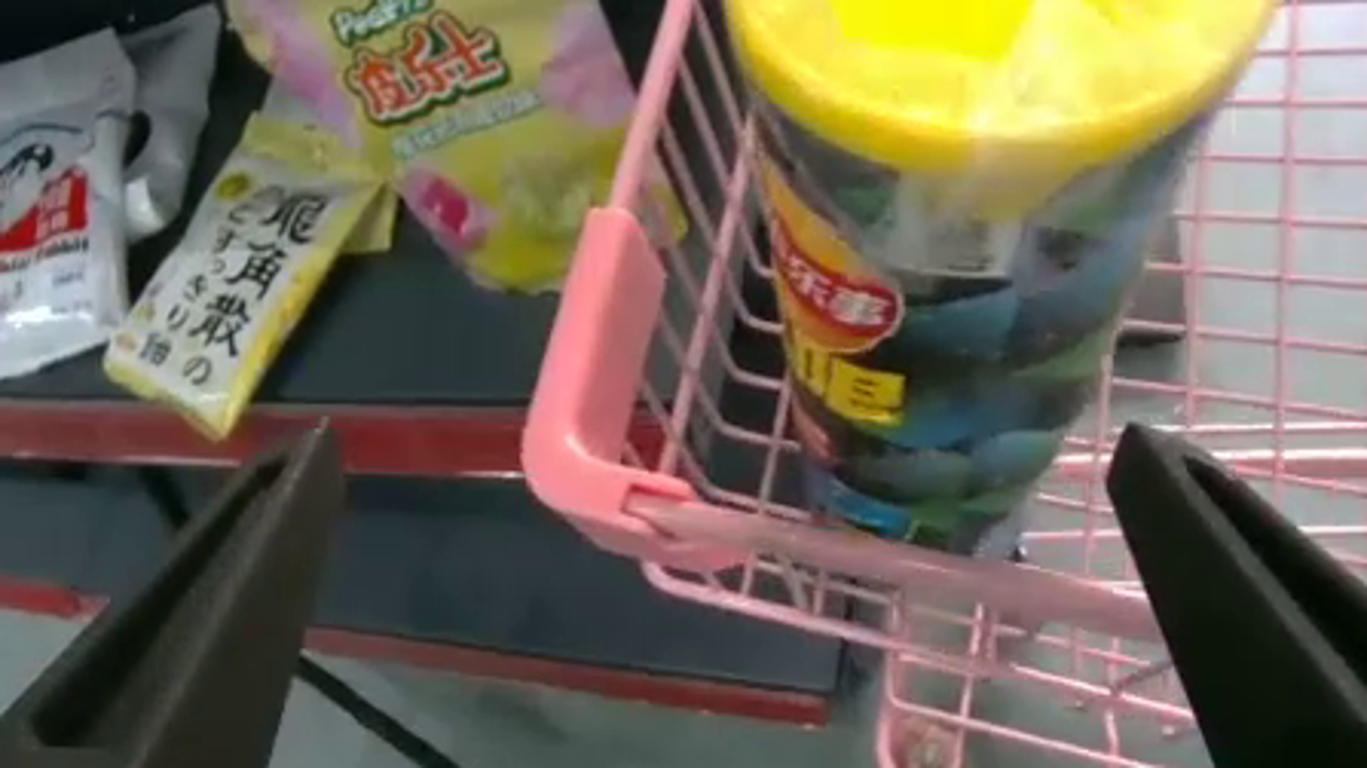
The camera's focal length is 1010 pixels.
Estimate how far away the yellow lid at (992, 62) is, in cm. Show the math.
Real size ≈ 5.7 cm
Endpoints: (744, 62), (1240, 62)
Size in pixels = 1240 − 744 = 496 px
Distance from the camera = focal length × real size / size in pixels = 1010 × 5.7 / 496 = 11.6 cm
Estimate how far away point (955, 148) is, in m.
0.117
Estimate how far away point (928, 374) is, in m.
0.173
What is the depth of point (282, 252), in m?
0.562
